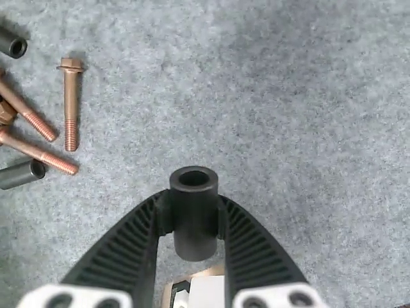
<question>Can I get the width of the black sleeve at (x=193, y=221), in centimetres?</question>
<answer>2.6 cm</answer>
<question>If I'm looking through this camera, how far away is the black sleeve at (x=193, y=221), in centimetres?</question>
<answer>Around 11.9 cm.</answer>
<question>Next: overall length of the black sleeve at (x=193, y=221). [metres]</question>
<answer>Roughly 0.043 m at its longest.</answer>
